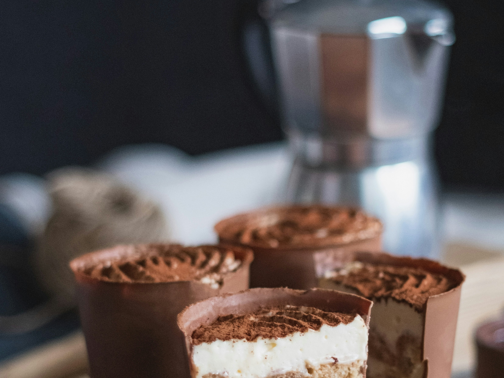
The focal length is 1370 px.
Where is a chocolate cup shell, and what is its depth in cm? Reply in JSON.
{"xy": [243, 308], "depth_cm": 43.7}
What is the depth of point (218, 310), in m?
0.43
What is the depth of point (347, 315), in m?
0.43
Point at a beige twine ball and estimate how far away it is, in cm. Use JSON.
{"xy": [90, 223], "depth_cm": 74.5}
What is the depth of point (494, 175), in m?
1.02
